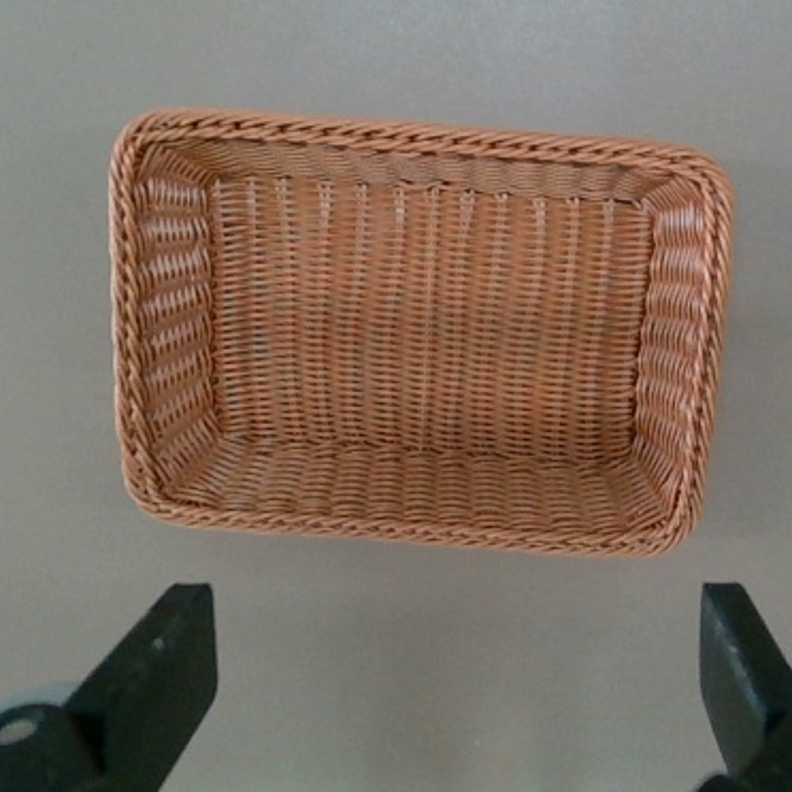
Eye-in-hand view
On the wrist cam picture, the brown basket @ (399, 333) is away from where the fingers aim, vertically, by 0.004 metres up.
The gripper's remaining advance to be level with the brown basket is 0.358 metres.
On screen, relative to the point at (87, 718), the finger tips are higher.
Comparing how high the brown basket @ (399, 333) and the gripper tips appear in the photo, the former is higher.
